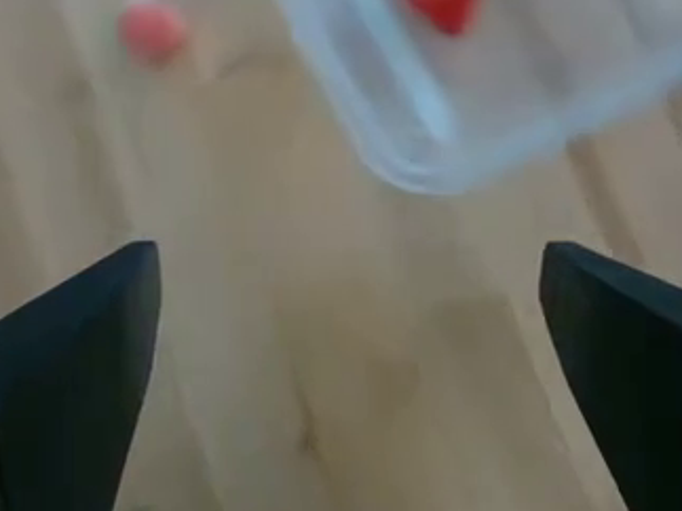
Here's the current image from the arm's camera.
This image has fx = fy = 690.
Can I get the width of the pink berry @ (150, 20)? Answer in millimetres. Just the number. 27
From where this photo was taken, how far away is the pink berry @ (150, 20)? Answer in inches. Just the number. 11.1
